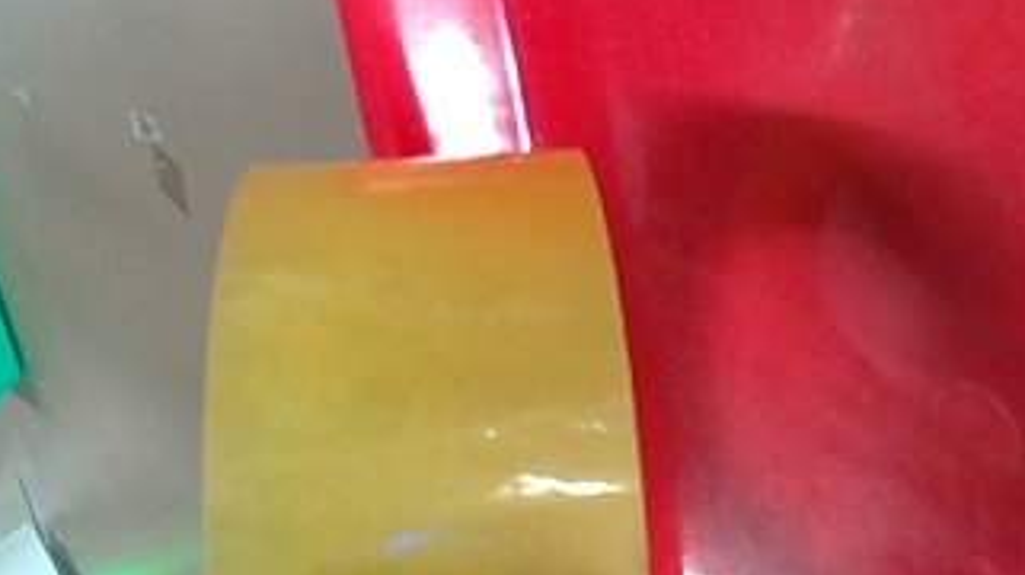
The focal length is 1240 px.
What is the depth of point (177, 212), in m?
0.510
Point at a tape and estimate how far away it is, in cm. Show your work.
Pixel: (416, 452)
Endpoints: (208, 561), (644, 526)
Apparent size = sqrt((644 - 208)**2 + (561 - 526)**2) = 437 px
Actual size ~ 4.8 cm
Depth = focal length * actual size / apparent size = 1240 * 4.8 / 437 = 13.6 cm
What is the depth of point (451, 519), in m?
0.135
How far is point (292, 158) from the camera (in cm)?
39.2
